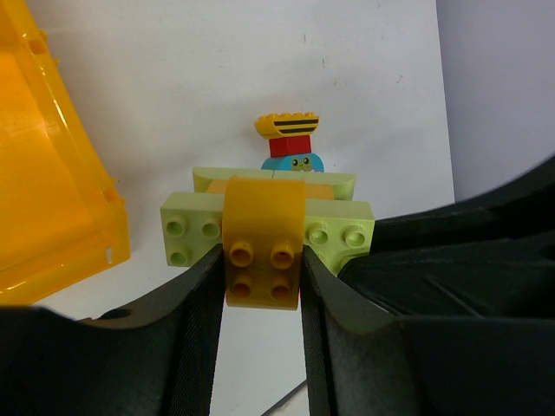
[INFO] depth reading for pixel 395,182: 503 millimetres
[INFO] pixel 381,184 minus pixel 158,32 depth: 196 millimetres
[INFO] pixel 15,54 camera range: 219 millimetres
